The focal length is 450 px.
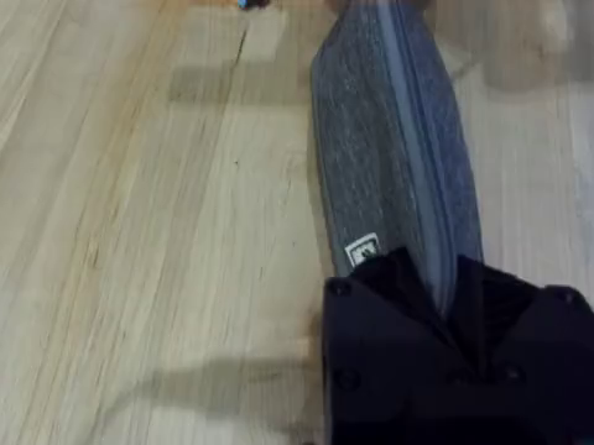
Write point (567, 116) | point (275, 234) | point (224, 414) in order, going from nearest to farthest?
point (224, 414), point (275, 234), point (567, 116)

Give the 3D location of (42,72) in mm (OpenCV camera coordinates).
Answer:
(-177, -105, 323)

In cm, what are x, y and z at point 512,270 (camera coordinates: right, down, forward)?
(12.6, 2.8, 25.7)

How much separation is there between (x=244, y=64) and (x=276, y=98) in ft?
0.12

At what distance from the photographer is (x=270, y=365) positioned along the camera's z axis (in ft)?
0.80

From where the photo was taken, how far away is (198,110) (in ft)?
1.00

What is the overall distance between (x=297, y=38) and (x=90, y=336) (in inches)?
9.35

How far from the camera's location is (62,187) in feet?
0.95

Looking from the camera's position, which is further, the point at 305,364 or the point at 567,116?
the point at 567,116

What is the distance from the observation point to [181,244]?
10.70 inches

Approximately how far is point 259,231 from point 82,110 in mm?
151

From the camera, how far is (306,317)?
25.3 centimetres

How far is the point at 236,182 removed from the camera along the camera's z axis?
0.28 metres

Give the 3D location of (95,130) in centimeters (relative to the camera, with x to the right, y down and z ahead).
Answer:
(-13.3, -6.1, 30.3)

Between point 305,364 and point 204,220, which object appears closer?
point 305,364

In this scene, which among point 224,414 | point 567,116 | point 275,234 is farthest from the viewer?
point 567,116

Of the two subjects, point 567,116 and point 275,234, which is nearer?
point 275,234

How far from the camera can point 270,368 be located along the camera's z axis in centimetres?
24.4

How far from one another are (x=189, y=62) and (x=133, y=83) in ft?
0.14

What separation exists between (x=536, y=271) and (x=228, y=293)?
17.9cm

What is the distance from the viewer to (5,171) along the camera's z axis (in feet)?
0.97

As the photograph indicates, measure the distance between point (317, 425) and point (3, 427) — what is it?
164 mm

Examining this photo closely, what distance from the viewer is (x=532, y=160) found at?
28.3cm
